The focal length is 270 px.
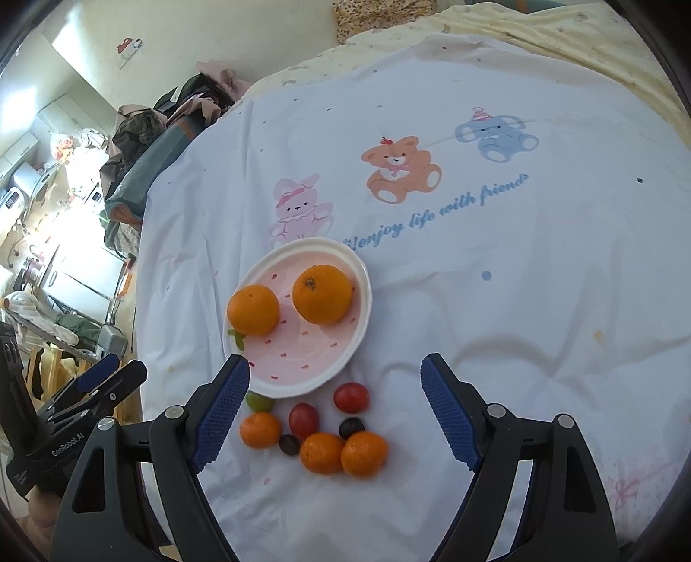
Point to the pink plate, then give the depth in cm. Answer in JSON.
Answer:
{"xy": [346, 346], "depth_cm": 26.2}

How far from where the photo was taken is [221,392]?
0.086 metres

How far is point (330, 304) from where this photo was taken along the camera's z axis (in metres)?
0.265

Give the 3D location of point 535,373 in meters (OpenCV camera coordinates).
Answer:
(0.173, 0.074, 0.173)

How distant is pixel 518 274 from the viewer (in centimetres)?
21.3

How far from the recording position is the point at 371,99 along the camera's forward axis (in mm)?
461

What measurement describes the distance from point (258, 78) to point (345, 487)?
166.9cm

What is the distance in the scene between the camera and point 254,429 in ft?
0.750

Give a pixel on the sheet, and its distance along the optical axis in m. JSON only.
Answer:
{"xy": [475, 303], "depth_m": 0.225}

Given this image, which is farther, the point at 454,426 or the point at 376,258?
the point at 376,258

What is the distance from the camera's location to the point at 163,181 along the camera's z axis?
0.514 meters

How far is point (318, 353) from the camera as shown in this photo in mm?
285

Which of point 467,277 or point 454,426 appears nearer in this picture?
point 454,426

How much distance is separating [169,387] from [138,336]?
191 millimetres

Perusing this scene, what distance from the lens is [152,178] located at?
1.684 ft

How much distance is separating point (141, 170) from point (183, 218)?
20.7cm

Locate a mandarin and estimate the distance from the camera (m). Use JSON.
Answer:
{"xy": [364, 453], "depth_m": 0.183}

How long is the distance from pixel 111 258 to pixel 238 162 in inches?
98.43

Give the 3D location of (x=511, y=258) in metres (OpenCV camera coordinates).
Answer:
(0.175, -0.029, 0.222)

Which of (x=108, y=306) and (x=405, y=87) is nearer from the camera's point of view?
(x=405, y=87)
